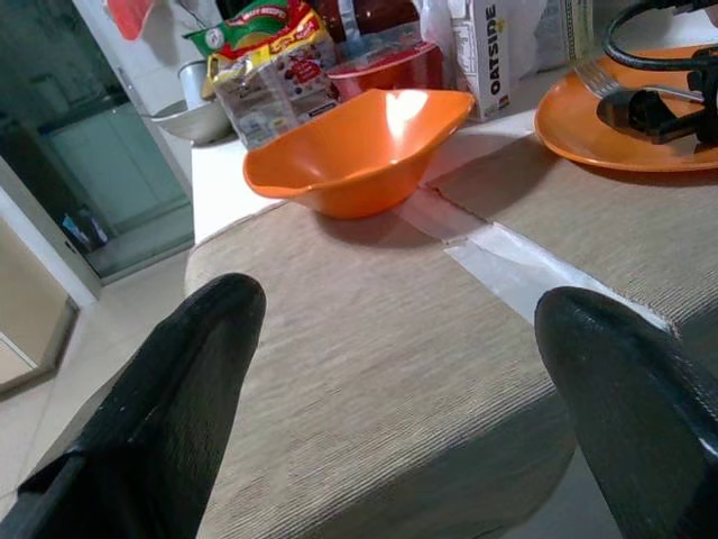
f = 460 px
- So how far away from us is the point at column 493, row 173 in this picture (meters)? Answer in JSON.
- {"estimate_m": 0.375}
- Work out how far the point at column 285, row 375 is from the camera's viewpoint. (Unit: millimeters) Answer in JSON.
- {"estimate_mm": 254}
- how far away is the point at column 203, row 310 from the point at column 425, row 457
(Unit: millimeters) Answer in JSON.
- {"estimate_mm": 145}
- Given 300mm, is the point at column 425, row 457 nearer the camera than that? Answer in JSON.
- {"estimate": true}
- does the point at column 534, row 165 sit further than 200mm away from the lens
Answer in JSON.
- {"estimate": true}
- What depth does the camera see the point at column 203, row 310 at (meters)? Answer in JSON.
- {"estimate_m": 0.080}
